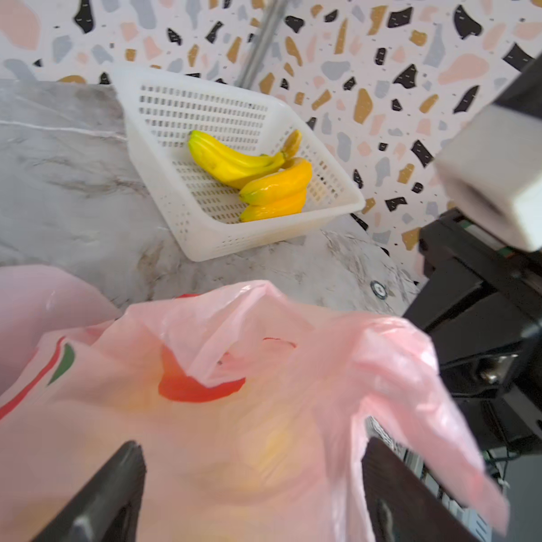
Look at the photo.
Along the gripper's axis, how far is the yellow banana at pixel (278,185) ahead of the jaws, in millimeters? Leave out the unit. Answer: 366
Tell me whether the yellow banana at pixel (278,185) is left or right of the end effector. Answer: right
